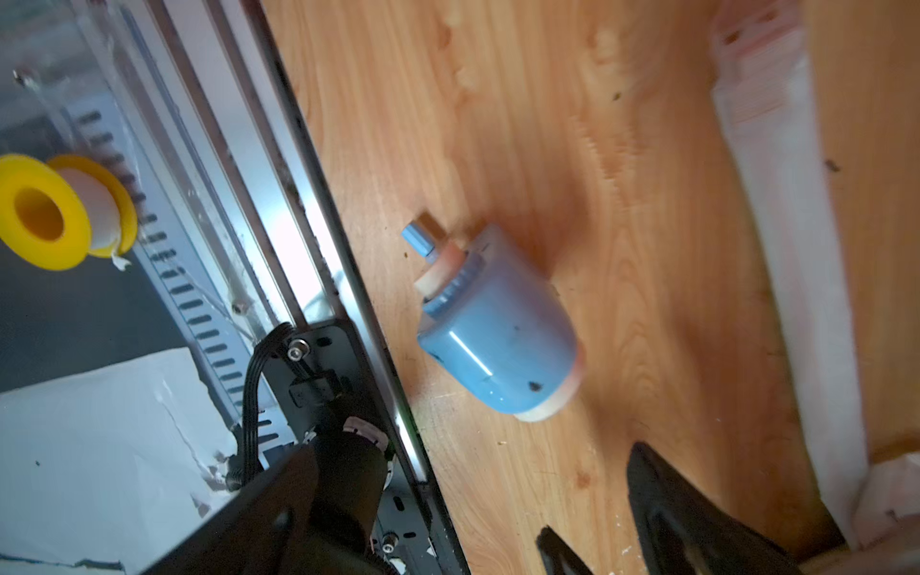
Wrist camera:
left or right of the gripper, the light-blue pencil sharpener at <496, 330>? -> right
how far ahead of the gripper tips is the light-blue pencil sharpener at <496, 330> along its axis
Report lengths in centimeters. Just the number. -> 4.3
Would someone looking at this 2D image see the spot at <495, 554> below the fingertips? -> yes
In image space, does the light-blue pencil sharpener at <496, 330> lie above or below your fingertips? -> above
